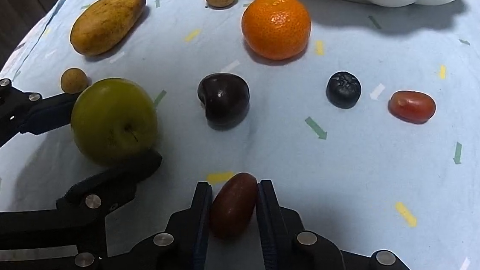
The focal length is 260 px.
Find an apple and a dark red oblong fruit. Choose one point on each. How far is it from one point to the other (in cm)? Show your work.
Apple: pixel (114, 123), depth: about 11.5 cm
Dark red oblong fruit: pixel (232, 206), depth: about 10.8 cm
Offset across the image: about 6.6 cm
Depth offset = 11.5 - 10.8 = 0.7 cm
Total distance = sqrt(offset across the image^2 + depth offset^2) = sqrt(6.6^2 + 0.7^2) = 6.6 cm
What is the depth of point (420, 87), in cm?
14.1
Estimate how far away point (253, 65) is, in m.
0.168
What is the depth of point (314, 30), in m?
0.178
